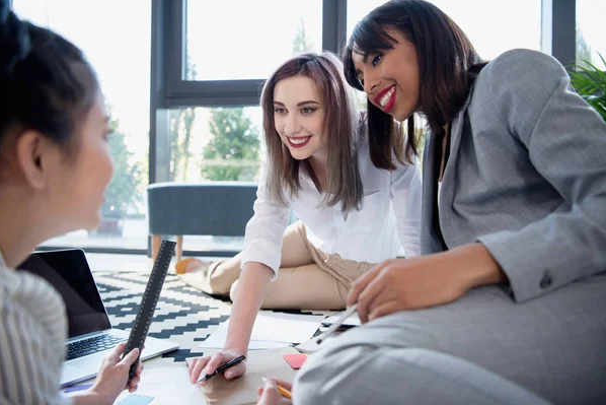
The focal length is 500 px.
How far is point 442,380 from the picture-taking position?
54 centimetres

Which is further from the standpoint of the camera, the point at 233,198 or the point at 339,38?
the point at 339,38

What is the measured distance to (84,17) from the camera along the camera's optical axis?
11.8 feet

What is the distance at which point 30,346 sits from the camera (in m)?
0.48

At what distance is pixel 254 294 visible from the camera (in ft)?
4.15

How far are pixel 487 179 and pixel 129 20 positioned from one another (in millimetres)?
3390

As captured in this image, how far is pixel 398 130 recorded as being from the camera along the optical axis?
1.37 meters

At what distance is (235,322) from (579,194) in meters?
0.78

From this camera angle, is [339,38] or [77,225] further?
[339,38]

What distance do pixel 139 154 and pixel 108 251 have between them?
72cm

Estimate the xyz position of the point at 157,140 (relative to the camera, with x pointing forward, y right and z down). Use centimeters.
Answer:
(349, -101, -43)

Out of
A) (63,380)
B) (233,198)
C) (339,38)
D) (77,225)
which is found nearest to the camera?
(77,225)

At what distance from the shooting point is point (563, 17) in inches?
119

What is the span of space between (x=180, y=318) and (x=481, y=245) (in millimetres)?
1322

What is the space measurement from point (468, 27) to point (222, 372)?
2860 mm

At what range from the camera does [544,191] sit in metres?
0.84

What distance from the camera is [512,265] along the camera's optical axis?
2.16ft

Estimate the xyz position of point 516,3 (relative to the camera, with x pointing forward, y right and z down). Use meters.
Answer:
(3.15, 1.33, -1.24)

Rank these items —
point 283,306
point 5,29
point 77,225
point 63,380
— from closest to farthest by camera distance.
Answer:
point 5,29 → point 77,225 → point 63,380 → point 283,306

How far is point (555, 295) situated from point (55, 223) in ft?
2.14

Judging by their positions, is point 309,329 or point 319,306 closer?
point 309,329

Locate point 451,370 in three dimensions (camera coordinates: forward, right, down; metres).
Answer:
(0.54, 0.16, 0.18)

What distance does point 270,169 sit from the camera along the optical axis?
156 centimetres
